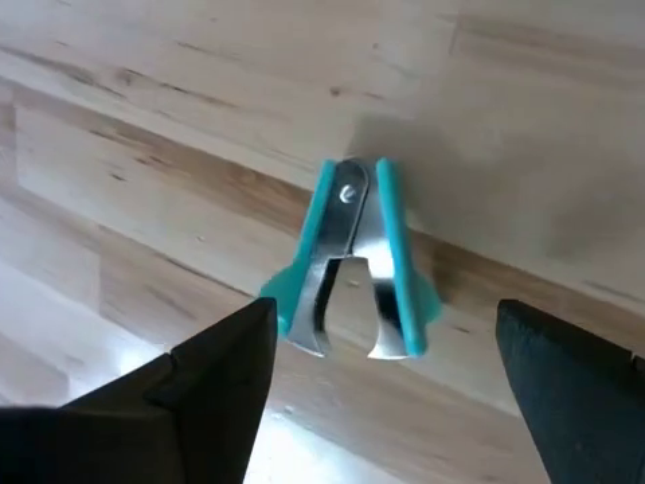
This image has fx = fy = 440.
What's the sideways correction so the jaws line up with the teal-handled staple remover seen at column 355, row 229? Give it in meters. left 0.012
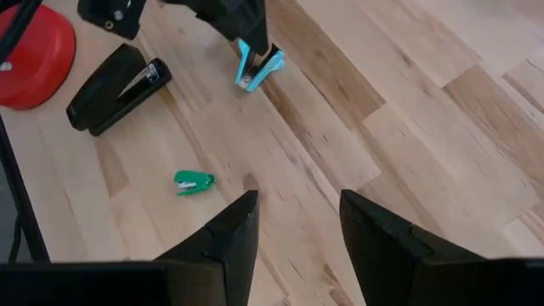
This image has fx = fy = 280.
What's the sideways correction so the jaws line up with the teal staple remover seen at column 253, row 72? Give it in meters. left 0.035
